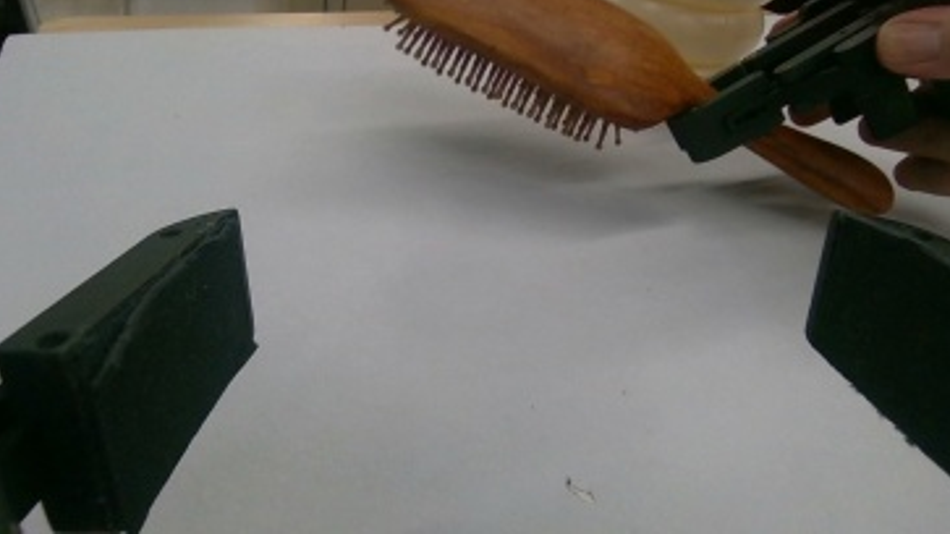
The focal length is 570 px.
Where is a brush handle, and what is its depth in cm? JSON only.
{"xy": [836, 174], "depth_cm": 24.3}
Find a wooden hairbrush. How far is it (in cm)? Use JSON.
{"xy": [501, 24], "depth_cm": 23.0}
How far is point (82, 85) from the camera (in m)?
0.295
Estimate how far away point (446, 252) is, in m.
0.217
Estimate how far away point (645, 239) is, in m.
0.241
